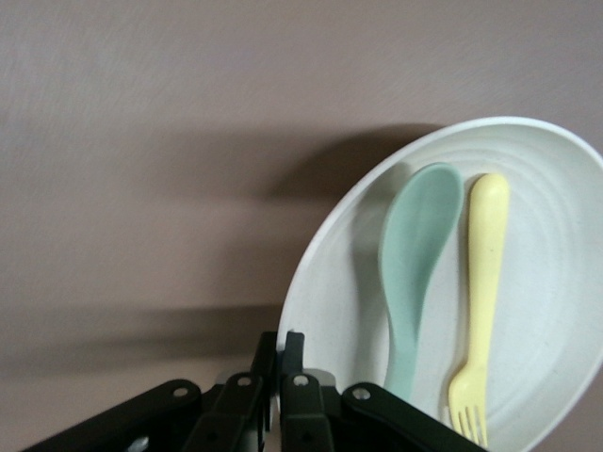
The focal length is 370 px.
Question: Using depth, how far is the spoon near 415,273 from the plate near 319,282, in millimetres? Digits only.
Answer: 43

Question: camera to the fork near 480,302 distance pls
Give it in millimetres. Digits only.
Answer: 188

Question: Depth check: which is nearer the camera, pixel 27,421 or pixel 500,313?
Answer: pixel 27,421

Question: Where along the depth axis is the plate near 319,282, counting from the camera, in millimetres? Digits only.
Answer: 161

Question: Please tell me the depth of the spoon near 415,273 as seen from the camera. Give it in millimetres. Digits only.
Answer: 164

Question: More than 100 mm between the camera and pixel 529,101? (Y/N)
Answer: Y

Question: From this vantage point, how far off is pixel 141,158, in millimetres? Digits only.
Answer: 150

